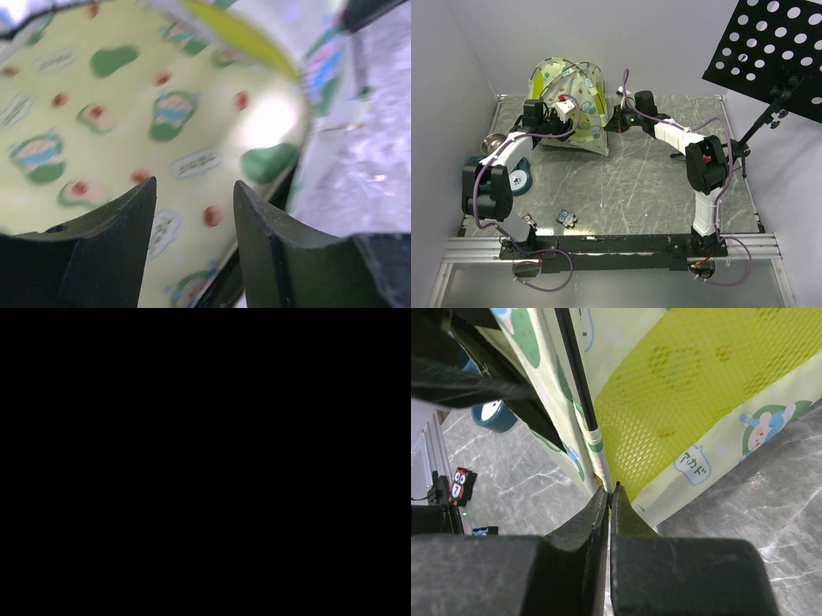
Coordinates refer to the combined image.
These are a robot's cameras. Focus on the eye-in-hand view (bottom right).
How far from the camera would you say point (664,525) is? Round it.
27 centimetres
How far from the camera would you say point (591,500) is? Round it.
12 centimetres
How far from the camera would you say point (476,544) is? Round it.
3 centimetres
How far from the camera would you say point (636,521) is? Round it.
9 centimetres
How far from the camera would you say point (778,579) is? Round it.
21 centimetres
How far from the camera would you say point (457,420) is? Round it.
58 centimetres
